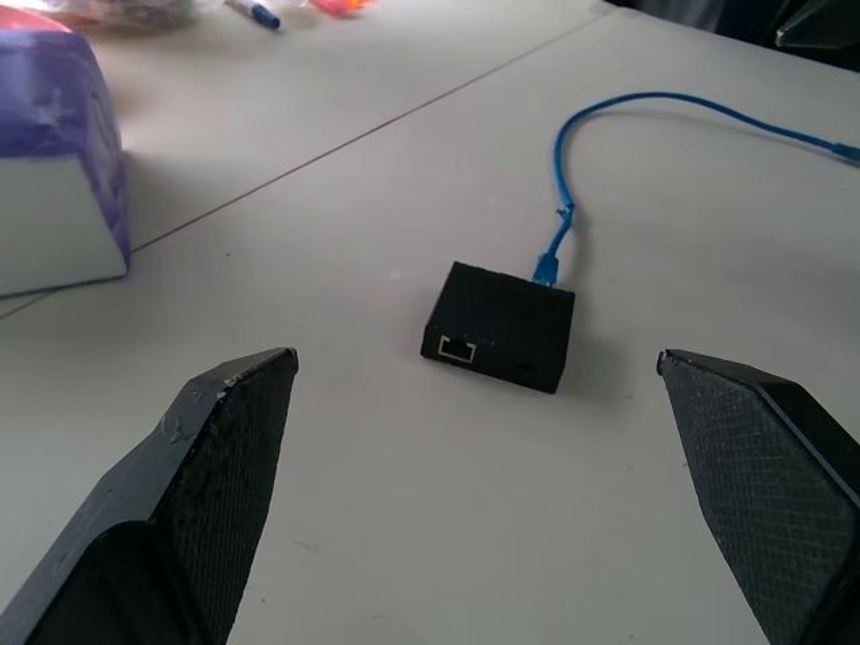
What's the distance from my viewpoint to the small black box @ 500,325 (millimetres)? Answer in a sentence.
The estimated depth of the small black box @ 500,325 from the camera is 214 millimetres.

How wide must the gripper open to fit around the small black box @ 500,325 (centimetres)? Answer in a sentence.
The real-world width of the small black box @ 500,325 is close to 5.4 centimetres.

